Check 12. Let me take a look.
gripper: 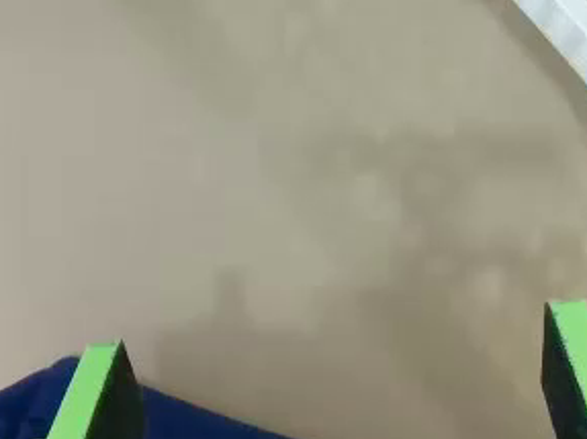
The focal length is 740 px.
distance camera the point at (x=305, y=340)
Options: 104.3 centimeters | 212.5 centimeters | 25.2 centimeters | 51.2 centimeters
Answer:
25.2 centimeters
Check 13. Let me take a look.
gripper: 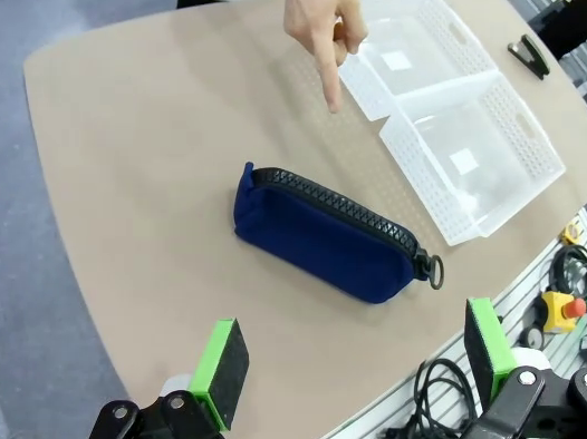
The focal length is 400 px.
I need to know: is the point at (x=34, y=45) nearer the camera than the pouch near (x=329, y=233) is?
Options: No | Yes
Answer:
No
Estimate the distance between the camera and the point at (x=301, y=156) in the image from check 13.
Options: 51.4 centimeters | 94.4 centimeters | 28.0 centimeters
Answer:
51.4 centimeters
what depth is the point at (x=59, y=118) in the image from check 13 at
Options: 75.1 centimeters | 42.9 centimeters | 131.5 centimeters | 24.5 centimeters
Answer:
42.9 centimeters
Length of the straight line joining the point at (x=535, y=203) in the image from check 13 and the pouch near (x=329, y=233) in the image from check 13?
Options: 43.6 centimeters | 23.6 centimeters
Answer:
43.6 centimeters
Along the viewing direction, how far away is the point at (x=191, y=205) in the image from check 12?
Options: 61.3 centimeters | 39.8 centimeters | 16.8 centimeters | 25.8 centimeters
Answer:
25.8 centimeters
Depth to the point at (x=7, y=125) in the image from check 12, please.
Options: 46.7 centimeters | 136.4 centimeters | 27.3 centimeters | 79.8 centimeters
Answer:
27.3 centimeters
